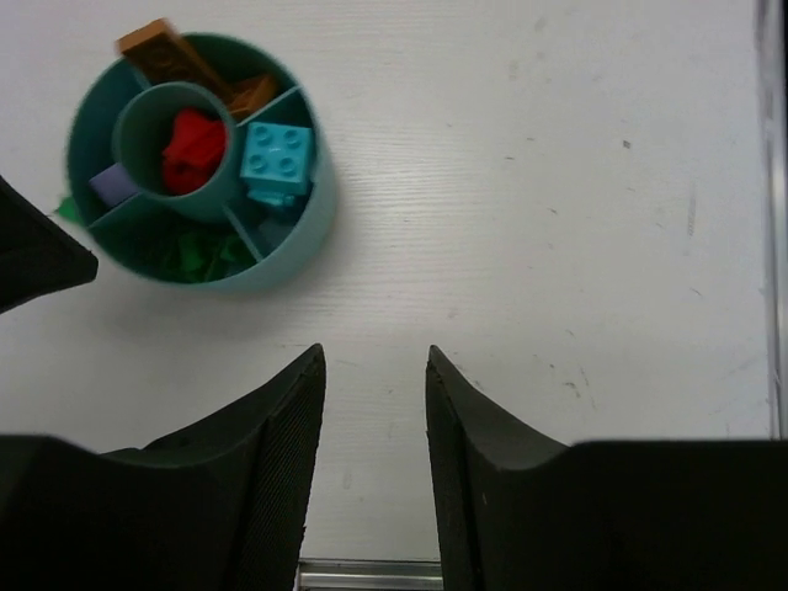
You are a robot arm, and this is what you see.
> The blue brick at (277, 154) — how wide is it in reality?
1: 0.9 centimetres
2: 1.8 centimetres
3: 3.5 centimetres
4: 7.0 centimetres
3
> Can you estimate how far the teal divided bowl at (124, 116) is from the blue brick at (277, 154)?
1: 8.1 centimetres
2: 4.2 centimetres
1
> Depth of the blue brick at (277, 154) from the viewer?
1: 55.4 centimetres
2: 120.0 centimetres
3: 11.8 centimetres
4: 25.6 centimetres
4
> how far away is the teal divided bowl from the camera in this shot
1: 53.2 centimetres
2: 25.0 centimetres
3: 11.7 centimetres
2
